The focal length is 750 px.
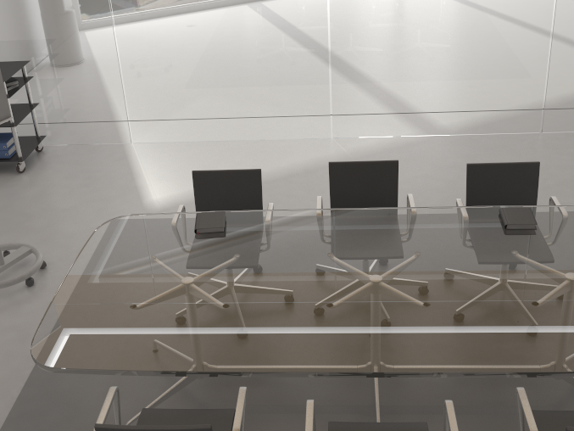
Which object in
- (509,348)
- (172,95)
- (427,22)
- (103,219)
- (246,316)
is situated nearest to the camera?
(509,348)

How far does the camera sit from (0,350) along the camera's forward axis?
14.4 ft

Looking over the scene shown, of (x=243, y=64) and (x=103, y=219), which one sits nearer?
(x=103, y=219)

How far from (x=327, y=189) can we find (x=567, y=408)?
274 centimetres

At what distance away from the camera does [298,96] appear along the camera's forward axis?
6731 mm

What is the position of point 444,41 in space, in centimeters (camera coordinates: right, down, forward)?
(135, -149, 641)

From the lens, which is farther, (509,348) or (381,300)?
(381,300)

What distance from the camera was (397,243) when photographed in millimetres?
3826

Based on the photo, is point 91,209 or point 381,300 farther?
point 91,209

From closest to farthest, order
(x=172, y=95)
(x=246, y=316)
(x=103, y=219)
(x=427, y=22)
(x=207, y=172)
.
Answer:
(x=246, y=316)
(x=207, y=172)
(x=103, y=219)
(x=427, y=22)
(x=172, y=95)

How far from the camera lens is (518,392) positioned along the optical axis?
296 cm

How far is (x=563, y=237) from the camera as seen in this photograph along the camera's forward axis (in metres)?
3.80

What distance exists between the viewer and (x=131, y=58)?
21.8ft

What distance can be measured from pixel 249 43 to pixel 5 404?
12.3 feet

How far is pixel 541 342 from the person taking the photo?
3093mm

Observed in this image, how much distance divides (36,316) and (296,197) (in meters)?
2.18

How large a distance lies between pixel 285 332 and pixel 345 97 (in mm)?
3842

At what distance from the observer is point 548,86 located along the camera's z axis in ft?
21.5

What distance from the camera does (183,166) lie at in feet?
21.4

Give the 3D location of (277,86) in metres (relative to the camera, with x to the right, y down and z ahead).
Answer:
(-0.08, -1.15, 6.70)

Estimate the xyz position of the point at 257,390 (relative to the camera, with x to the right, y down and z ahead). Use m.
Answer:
(-0.16, 0.92, 3.98)

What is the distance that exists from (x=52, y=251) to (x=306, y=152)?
7.89ft

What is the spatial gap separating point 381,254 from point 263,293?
2.13 ft
